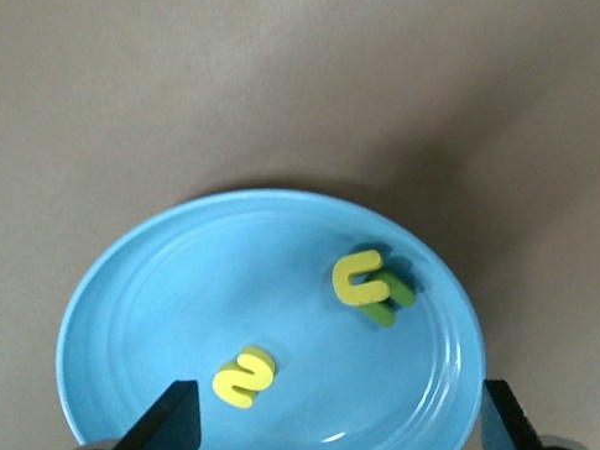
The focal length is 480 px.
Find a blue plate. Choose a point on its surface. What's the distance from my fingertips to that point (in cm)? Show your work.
Where the fingertips would meet: at (342, 390), depth ≈ 16.4 cm
Blue plate: at (366, 411), depth ≈ 25.3 cm
Ahead = object depth - fingertip depth = 25.3 - 16.4 = 8.9 cm
Right of the fingertips ≈ 0.7 cm
Down from the fingertips ≈ 4.5 cm
Straight-line distance = sqrt(ahead^2 + right^2 + down^2) = sqrt(8.9^2 + 0.7^2 + 4.5^2) = 10.0 cm
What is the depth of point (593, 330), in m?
0.256
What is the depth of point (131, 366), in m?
0.232
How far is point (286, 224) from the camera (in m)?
0.213
